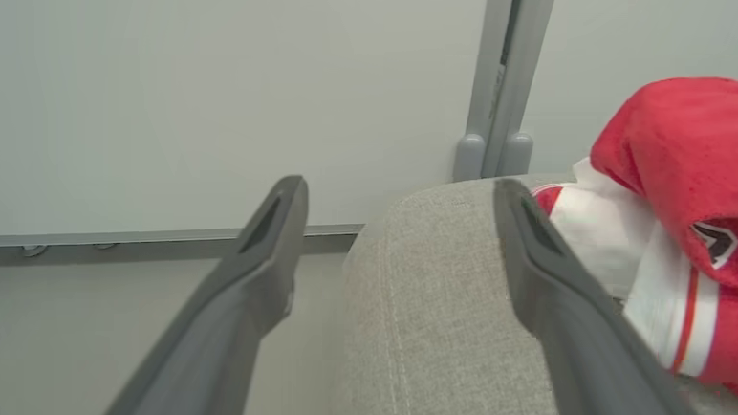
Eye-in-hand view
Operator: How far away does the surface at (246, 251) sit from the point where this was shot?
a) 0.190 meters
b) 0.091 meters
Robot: b
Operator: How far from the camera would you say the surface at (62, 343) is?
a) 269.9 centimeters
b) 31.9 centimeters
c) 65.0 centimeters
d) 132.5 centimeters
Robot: c
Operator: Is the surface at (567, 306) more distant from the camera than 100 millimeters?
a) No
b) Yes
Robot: a
